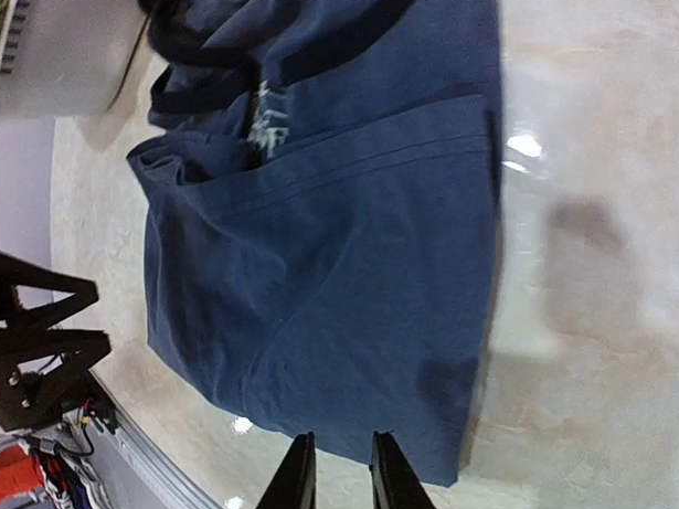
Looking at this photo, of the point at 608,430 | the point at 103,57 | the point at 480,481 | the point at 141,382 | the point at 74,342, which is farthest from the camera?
the point at 141,382

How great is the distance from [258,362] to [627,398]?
220 millimetres

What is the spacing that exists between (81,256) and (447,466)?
0.503 meters

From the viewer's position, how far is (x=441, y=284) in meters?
0.181

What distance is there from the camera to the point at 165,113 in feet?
0.795

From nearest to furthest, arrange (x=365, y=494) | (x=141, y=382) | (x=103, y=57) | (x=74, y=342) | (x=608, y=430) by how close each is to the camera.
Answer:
(x=608, y=430) → (x=74, y=342) → (x=365, y=494) → (x=103, y=57) → (x=141, y=382)

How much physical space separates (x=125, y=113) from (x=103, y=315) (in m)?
0.256

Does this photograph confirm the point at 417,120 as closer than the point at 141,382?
Yes

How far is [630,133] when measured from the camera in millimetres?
126

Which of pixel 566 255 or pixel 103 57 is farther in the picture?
pixel 103 57

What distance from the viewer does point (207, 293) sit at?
0.271 m

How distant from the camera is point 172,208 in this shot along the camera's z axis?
0.899ft

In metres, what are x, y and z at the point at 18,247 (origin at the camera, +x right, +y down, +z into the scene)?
(-0.574, -0.013, 0.503)

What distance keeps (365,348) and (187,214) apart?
166 millimetres

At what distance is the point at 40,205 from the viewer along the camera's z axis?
0.515 meters

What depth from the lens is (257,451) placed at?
0.286m

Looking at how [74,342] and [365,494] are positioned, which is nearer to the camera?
[74,342]

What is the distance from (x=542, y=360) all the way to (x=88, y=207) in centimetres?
49.5

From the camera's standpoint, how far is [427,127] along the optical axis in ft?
0.549

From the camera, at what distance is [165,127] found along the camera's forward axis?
27.0 cm

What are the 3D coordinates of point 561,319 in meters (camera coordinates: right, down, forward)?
(0.105, 0.031, 0.155)

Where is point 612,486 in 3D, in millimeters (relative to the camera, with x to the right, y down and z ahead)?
(151, 128, 143)

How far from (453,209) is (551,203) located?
4.7cm
